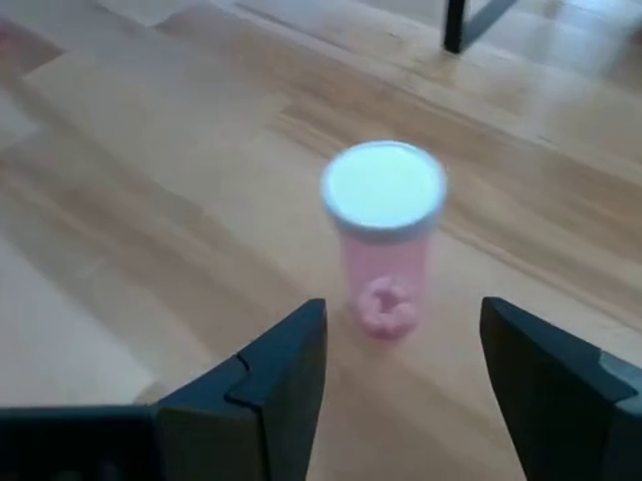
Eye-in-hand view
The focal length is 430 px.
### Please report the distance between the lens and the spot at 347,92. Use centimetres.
21.7 cm

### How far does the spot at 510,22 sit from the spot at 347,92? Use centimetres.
11.4 cm

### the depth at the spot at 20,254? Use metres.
0.178 m

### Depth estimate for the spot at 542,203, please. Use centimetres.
16.5 cm

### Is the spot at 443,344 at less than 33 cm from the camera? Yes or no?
yes

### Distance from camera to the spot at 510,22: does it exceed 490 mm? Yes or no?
no

